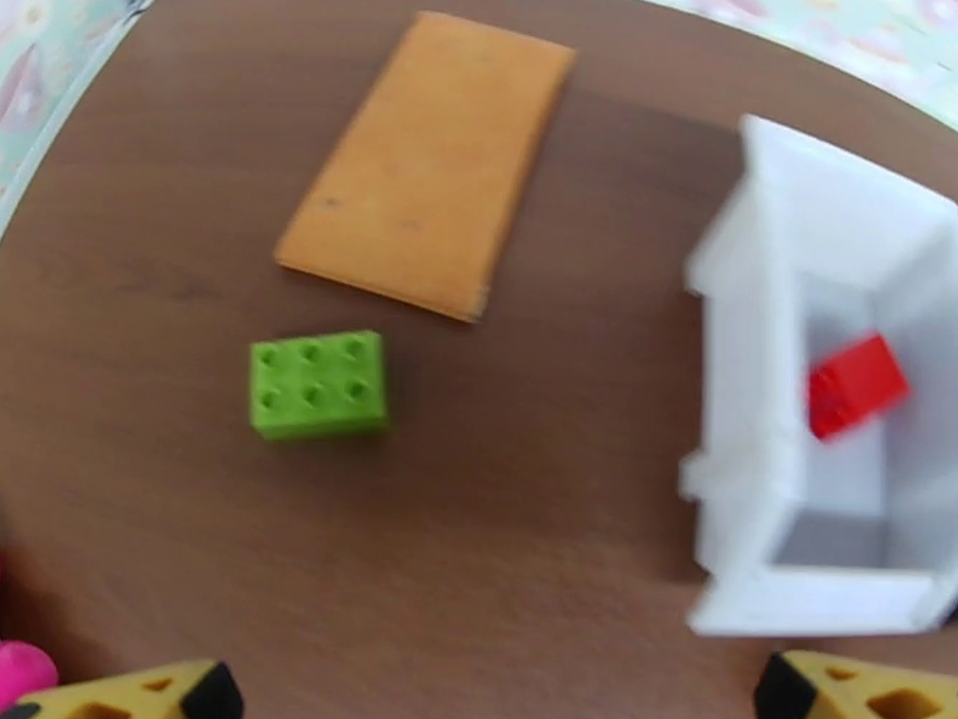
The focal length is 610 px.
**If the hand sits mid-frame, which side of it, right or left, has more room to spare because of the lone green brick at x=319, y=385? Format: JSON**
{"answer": "right"}

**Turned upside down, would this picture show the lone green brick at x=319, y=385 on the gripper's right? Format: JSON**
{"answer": "yes"}

